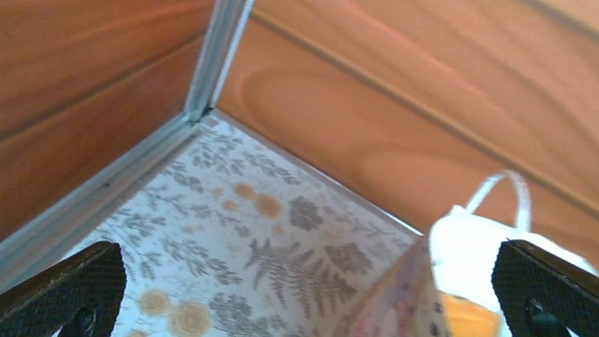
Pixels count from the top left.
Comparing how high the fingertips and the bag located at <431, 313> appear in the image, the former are higher.
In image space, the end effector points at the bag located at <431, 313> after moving down.
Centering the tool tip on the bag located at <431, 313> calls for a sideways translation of 68 mm to the right.
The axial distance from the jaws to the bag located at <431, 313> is 73 mm.
